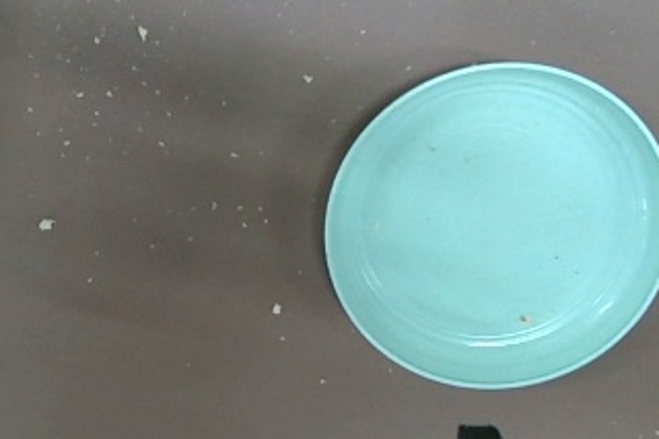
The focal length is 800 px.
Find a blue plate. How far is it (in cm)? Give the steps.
Position in the image: (503, 203)
Opposite edges: (500, 64), (500, 388)
Size in the image = 388 - 64 = 324 px
Physical size ≈ 19.9 cm
Distance = focal length * physical size / size in the image = 800 * 19.9 / 324 = 49.1 cm
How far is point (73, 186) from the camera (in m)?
0.484
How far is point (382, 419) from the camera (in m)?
0.514
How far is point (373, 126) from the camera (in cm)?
44.8
